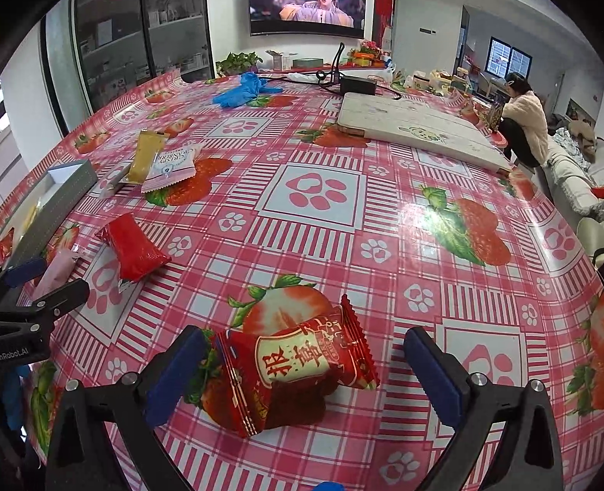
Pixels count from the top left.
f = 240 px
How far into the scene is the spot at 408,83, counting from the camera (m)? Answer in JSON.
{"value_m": 1.169}
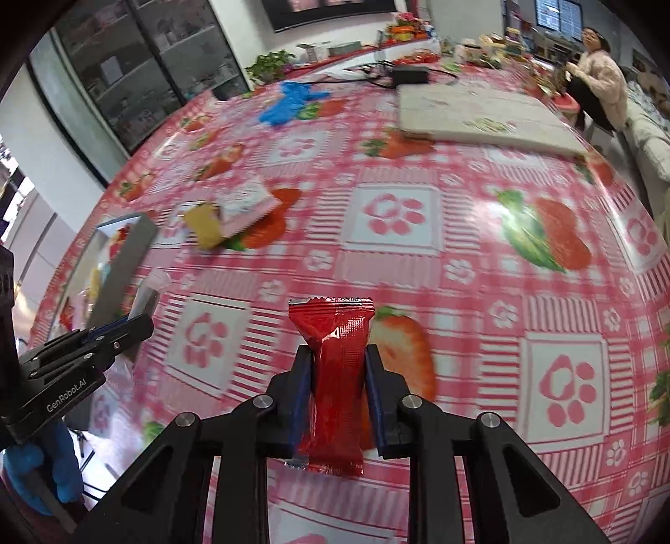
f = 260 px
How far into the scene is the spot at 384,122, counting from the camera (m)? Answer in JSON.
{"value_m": 0.271}
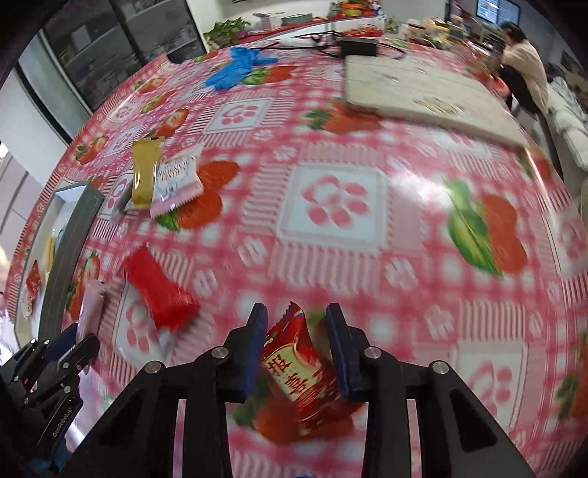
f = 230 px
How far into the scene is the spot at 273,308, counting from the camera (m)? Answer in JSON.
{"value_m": 0.133}
